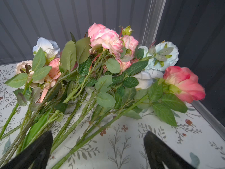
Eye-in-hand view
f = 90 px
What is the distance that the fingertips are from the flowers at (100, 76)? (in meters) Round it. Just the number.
0.15
